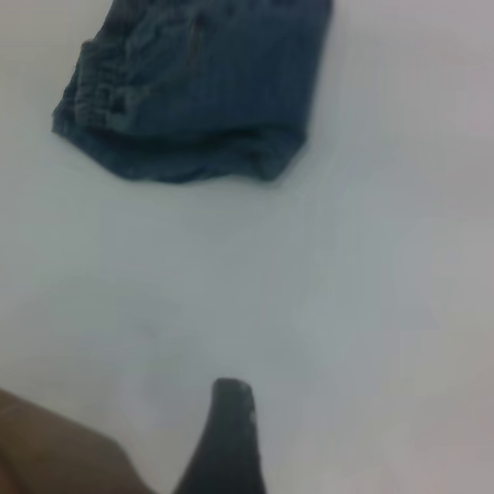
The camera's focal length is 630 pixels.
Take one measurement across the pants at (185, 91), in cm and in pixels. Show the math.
Real size ~ 25.9 cm
Endpoints: (64, 91), (313, 91)
Size in pixels = 313 - 64 = 249 px
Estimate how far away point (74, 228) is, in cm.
63.5
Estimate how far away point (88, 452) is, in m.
0.557
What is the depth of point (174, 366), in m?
0.561
